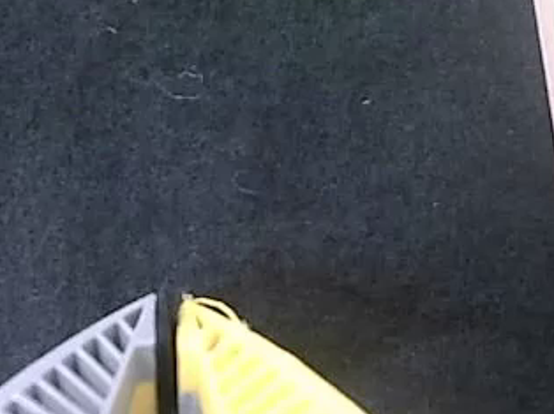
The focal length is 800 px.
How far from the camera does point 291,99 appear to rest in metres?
0.144

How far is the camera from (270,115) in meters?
0.144

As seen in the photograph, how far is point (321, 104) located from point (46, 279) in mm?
58

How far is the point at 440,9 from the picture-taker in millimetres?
146

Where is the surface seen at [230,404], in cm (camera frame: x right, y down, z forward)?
(-0.6, 2.5, 10.2)

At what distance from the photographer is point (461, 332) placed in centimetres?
14.1

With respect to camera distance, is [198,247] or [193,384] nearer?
[193,384]

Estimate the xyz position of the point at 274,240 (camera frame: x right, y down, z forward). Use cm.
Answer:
(0.0, 0.6, 14.2)

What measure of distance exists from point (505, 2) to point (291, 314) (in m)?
0.067

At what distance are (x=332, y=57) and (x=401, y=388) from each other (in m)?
0.059

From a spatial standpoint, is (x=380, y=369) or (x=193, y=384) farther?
(x=380, y=369)

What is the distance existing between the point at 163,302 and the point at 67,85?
44 mm

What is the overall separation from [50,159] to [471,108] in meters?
0.076

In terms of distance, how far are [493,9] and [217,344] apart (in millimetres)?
78

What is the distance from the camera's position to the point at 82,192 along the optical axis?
0.143 metres

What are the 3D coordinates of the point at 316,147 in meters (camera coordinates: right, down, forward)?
(0.007, -0.011, 0.144)

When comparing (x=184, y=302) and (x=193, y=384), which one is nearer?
(x=193, y=384)

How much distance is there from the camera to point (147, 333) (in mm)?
117

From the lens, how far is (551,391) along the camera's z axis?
0.140 meters

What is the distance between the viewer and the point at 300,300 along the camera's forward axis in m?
0.141

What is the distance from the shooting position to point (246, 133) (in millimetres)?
144
